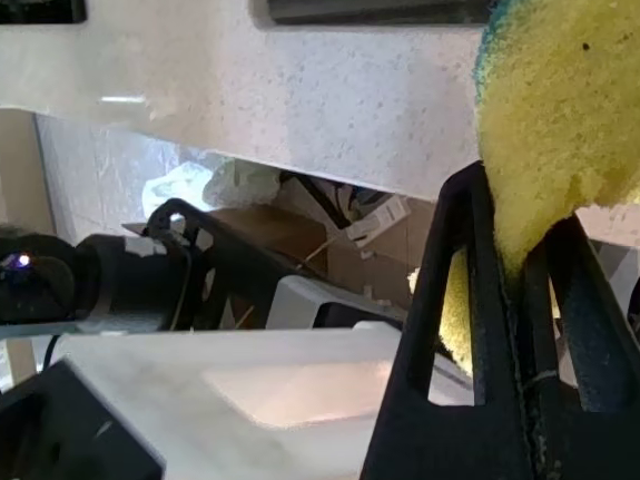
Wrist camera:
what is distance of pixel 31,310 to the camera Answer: 608 millimetres
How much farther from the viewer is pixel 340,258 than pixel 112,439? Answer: 1677 millimetres
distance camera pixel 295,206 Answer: 2037 millimetres
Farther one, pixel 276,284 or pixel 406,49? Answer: Pixel 276,284
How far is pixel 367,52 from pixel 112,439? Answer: 266 millimetres
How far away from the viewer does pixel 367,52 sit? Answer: 442 millimetres
